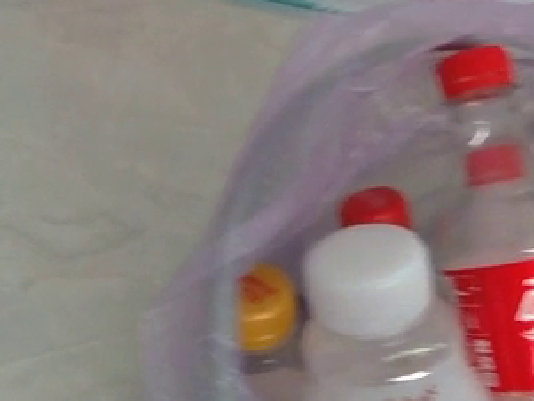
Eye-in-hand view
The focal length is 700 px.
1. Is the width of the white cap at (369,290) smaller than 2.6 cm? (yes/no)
no
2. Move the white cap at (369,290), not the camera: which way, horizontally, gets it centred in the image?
left
